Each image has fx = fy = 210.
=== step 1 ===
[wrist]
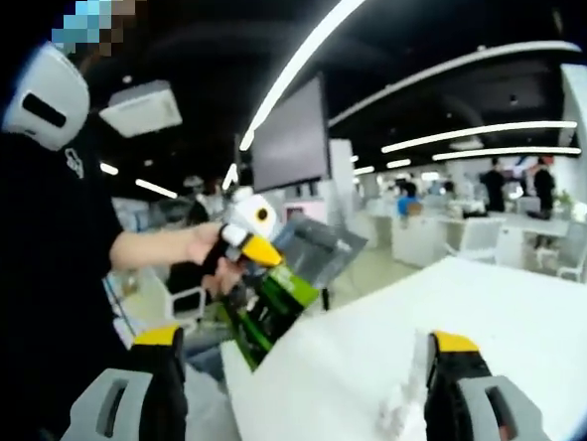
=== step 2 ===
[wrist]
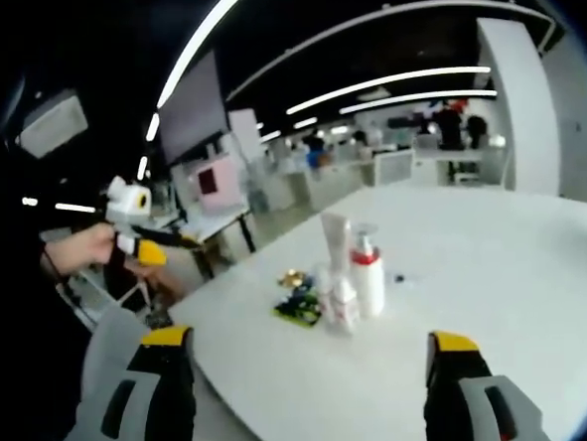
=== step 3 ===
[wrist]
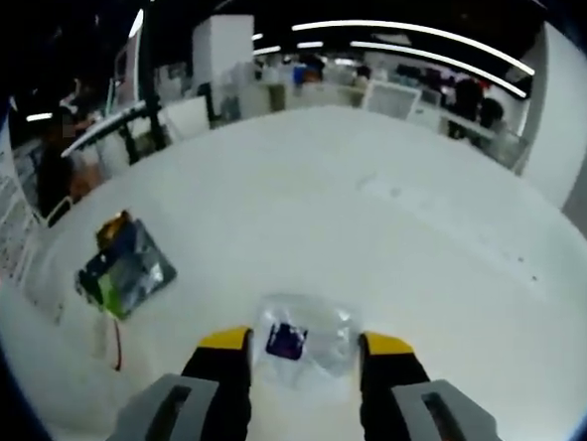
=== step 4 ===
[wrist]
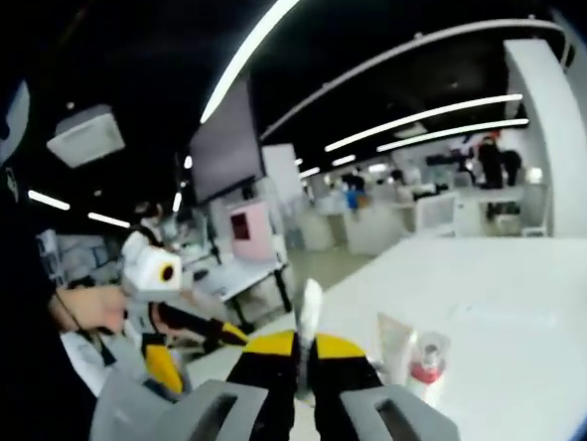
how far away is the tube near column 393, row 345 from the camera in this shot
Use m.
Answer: Approx. 0.197m.
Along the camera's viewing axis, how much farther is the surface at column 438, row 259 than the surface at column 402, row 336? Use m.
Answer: Approx. 0.493m.
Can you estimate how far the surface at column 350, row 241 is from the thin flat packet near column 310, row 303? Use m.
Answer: Approx. 3.071m.
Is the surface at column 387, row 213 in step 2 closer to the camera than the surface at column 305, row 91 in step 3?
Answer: Yes.
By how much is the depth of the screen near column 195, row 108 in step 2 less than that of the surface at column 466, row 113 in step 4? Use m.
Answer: 2.387m.
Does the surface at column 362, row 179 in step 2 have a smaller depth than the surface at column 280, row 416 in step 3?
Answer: No.
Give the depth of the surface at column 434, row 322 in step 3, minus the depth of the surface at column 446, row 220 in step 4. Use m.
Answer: -1.411m.
